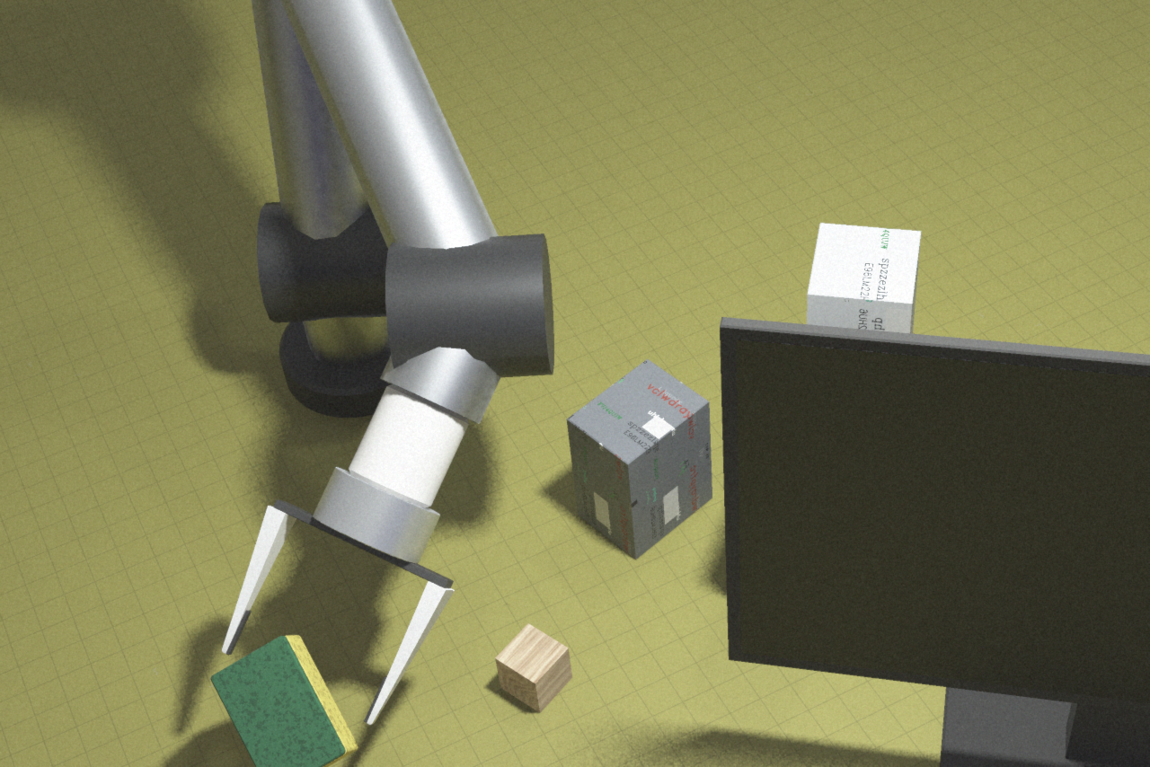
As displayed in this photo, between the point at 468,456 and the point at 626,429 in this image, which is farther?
the point at 468,456

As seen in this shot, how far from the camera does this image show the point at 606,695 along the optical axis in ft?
4.32

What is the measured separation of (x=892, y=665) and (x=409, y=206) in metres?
0.44

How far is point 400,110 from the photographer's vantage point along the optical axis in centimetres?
126.4

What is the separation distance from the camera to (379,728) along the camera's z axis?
1.31 metres

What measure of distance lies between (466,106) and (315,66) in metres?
0.51

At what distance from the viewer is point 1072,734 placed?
1.22 meters

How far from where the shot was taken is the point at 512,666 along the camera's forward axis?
1296 millimetres

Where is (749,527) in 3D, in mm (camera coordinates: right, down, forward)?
(106, 88, 1114)

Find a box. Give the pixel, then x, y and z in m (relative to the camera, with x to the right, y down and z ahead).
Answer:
(641, 457), at (0.049, 0.054, 1.327)

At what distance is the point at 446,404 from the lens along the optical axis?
1.22 meters

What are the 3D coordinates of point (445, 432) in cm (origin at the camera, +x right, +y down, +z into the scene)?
(-8.7, 3.3, 123.0)

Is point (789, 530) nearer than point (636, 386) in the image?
Yes

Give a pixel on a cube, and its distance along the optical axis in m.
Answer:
[534, 667], 1.294 m

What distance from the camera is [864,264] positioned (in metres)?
1.32

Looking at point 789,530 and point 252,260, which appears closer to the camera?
point 789,530

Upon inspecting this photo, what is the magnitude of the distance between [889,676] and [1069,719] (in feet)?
0.46

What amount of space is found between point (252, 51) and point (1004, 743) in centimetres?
107.1

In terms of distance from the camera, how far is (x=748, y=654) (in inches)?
47.72
